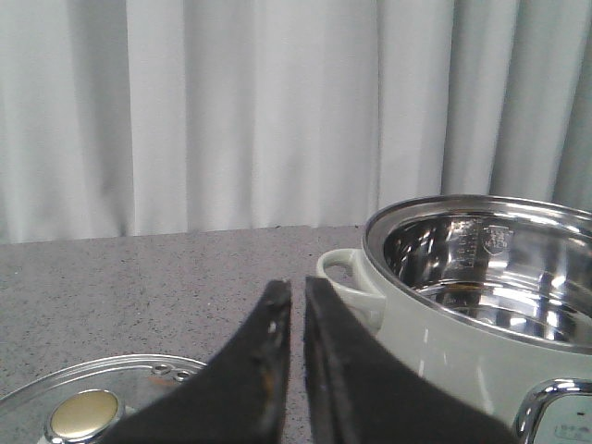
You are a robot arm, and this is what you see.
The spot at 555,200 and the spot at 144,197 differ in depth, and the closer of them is the spot at 144,197.
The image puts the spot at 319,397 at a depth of 0.08 m.
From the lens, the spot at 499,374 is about 0.25 m away.
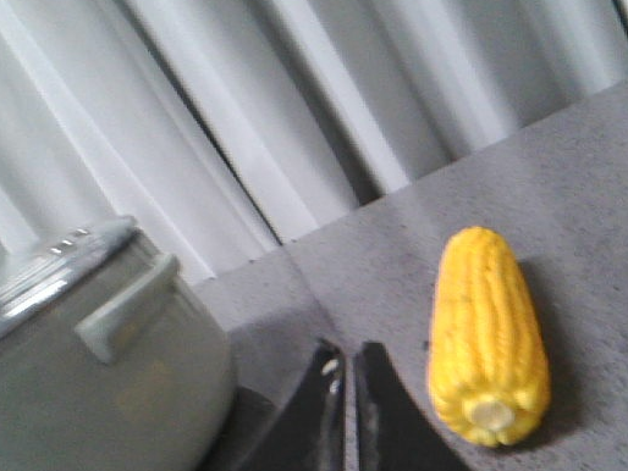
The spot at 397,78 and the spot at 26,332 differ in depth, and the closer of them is the spot at 26,332.
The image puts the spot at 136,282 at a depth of 0.36 m.
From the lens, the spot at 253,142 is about 0.72 m away.
